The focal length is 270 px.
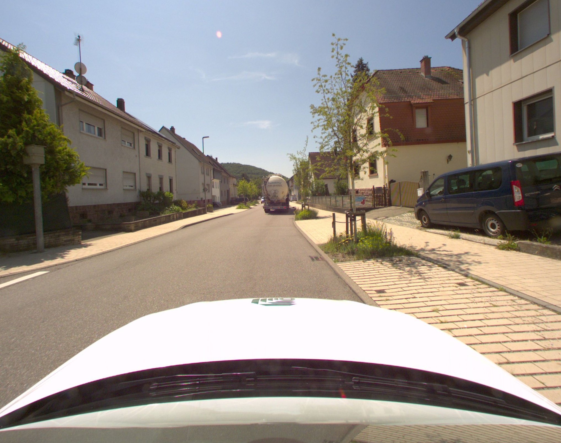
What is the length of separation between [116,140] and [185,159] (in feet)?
68.3

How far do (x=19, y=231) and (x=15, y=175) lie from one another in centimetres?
189

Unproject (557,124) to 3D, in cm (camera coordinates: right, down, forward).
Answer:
(758, -266, 744)

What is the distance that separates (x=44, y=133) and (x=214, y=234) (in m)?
7.04

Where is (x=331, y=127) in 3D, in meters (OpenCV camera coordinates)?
(1.32, -2.45, 6.89)

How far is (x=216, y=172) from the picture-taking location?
47723mm

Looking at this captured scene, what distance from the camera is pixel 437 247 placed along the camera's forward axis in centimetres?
689

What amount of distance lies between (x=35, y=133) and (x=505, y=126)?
1529 cm

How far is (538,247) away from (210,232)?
11.3m

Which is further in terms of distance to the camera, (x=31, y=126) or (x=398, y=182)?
(x=398, y=182)

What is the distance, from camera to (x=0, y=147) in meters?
7.23

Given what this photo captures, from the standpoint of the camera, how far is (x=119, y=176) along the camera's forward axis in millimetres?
17618

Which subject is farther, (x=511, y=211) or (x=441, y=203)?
(x=441, y=203)

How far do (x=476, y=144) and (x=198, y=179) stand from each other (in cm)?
3384

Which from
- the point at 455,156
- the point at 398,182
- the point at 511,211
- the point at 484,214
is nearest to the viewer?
the point at 511,211

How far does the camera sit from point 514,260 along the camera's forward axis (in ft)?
17.5

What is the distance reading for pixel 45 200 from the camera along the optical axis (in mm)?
8473

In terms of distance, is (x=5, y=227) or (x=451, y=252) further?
(x=5, y=227)

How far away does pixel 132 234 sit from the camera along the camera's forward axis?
12350mm

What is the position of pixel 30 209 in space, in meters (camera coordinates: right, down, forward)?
(-8.11, -0.37, 8.30)

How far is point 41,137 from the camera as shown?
8085 mm

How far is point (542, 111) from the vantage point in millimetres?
8114

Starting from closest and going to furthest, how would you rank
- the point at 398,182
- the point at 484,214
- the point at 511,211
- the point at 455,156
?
the point at 511,211, the point at 484,214, the point at 398,182, the point at 455,156
